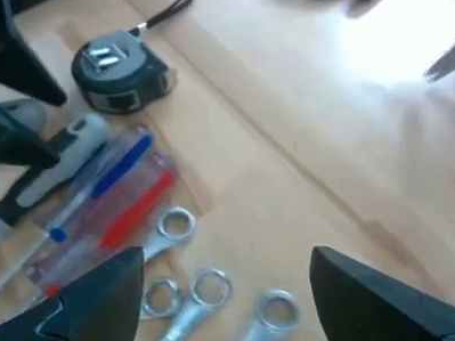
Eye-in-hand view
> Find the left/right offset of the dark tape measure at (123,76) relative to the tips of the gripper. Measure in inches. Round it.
From here, 3 inches left.
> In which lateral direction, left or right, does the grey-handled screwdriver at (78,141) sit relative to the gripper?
That's left.
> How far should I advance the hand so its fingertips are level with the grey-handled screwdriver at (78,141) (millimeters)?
The grey-handled screwdriver at (78,141) is 136 millimeters ahead.
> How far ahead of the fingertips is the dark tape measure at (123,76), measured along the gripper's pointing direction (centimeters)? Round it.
17 centimeters forward.
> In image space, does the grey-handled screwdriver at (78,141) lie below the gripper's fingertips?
No.
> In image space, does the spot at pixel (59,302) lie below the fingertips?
Yes.
